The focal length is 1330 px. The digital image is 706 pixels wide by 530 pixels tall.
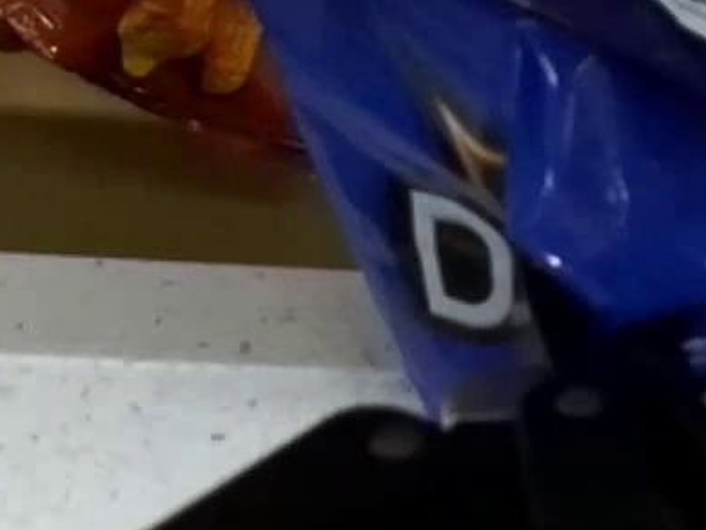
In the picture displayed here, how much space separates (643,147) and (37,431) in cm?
16.0

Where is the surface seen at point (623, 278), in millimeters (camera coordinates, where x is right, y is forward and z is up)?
(28, 139, -1)

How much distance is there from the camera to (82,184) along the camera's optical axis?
0.397 m

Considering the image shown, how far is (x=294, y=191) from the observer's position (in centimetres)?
40.1

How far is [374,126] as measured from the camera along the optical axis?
152mm

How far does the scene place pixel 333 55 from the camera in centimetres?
15.3

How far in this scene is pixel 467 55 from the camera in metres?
0.144

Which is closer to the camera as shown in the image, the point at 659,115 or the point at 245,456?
the point at 659,115

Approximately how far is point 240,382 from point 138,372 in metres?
0.020

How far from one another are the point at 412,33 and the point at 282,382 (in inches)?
4.93

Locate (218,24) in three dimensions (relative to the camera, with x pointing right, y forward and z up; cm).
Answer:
(-3.4, 33.9, 6.2)

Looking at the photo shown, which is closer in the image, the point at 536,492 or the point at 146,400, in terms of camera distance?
the point at 536,492

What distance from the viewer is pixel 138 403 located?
0.260 metres

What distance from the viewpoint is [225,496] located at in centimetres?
11.5

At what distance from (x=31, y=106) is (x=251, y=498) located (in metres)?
0.295

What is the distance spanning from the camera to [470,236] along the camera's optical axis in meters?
0.149

